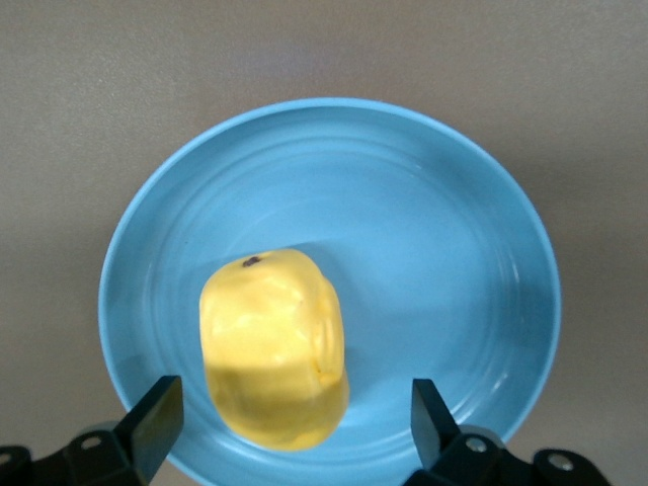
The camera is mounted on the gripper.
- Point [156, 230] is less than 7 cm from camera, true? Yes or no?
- no
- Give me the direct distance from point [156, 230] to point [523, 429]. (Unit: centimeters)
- 21.2 cm
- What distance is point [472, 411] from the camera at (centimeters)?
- 19.1 cm
